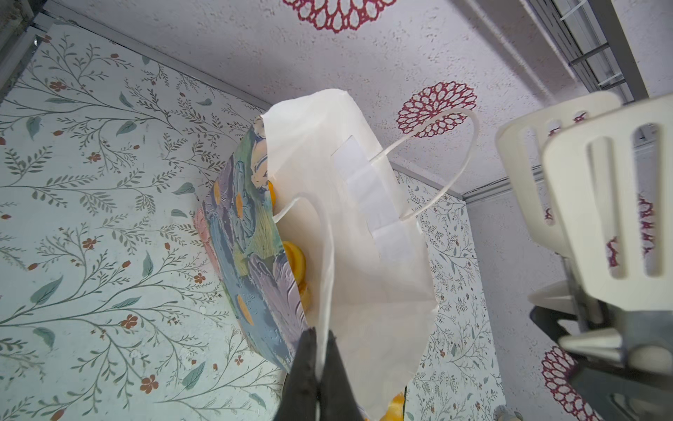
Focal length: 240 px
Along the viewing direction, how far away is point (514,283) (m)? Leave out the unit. 0.753
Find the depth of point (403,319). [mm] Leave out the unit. 217
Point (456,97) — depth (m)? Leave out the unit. 0.522
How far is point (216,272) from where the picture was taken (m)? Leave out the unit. 0.367
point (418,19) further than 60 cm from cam No.
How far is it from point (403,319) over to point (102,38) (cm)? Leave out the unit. 57.9
